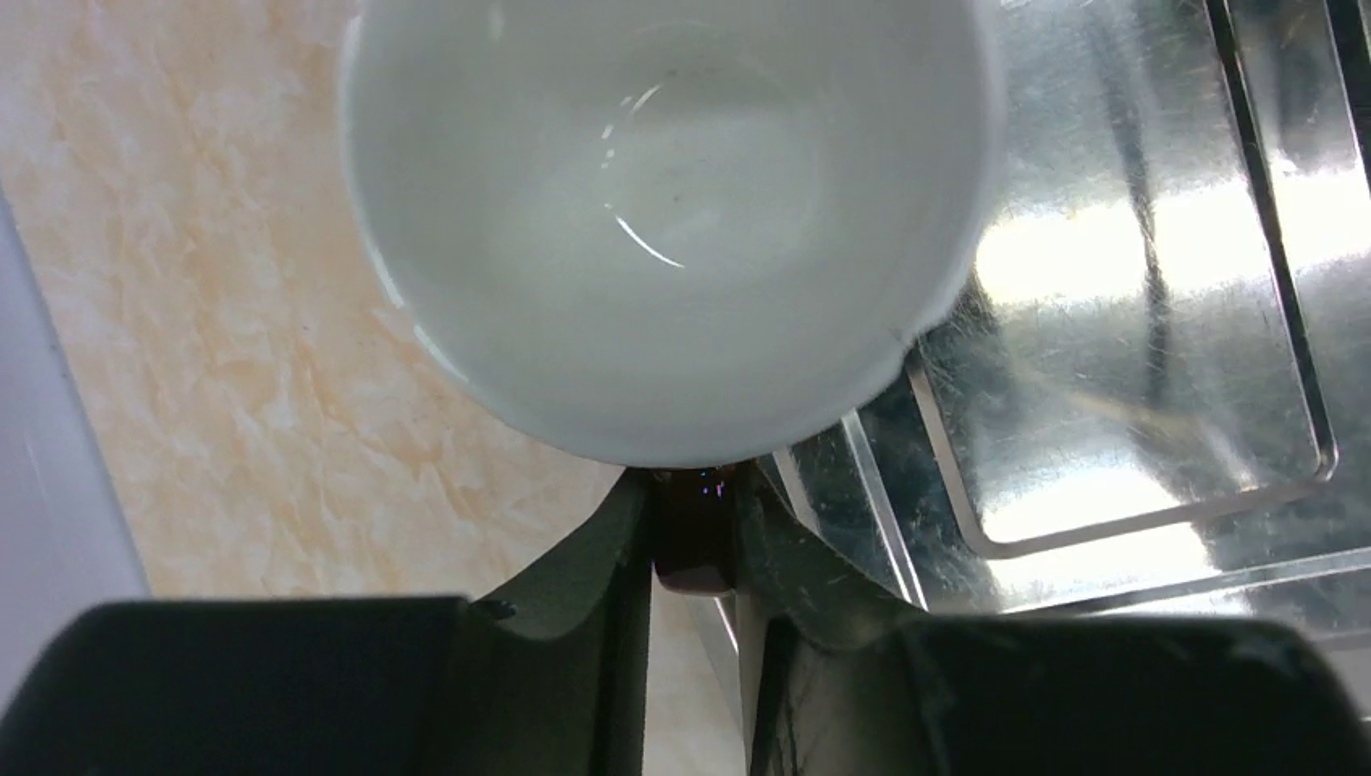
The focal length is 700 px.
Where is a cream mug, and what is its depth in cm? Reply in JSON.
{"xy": [673, 181], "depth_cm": 15.6}
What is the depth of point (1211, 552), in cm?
18.2
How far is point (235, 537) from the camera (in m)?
0.283
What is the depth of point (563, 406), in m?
0.122
